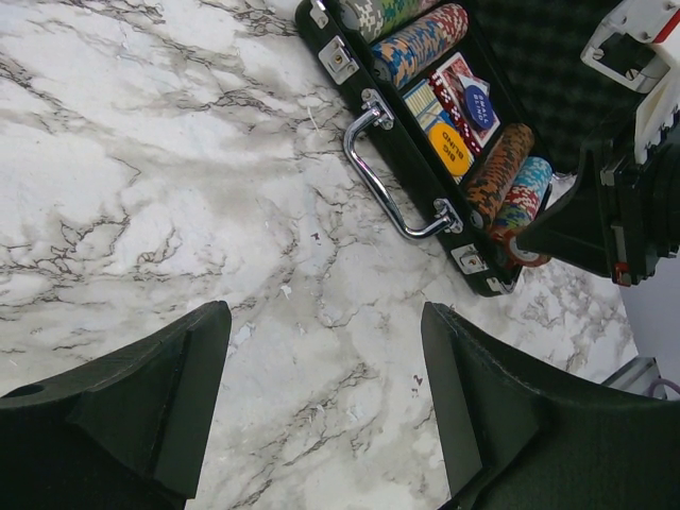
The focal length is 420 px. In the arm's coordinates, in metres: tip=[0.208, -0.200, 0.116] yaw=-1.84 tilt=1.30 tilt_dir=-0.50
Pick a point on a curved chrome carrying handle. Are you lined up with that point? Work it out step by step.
Curved chrome carrying handle: pixel (378, 116)
Spot straight below the gripper: (209, 345)
Error right in the image ≈ 0.099 m
Error up in the image ≈ 0.177 m
Image right, in the arm's axes = (cos(yaw), sin(yaw)) = (cos(-1.84), sin(-1.84)) = (-0.266, -0.964)
Image up, in the arm's axes = (-sin(yaw), cos(yaw)) = (0.964, -0.266)
Move = error right × image right + error up × image up = 0.099 × (-0.266, -0.964) + 0.177 × (0.964, -0.266) = (0.144, -0.143) m
New position = tip + move = (0.208, -0.200) + (0.144, -0.143) = (0.352, -0.343) m
Distance to move = √(0.144² + (-0.143)²) = 0.203 m
Lined up (within 0.02 m)? 0.203 ≥ 0.02, so no
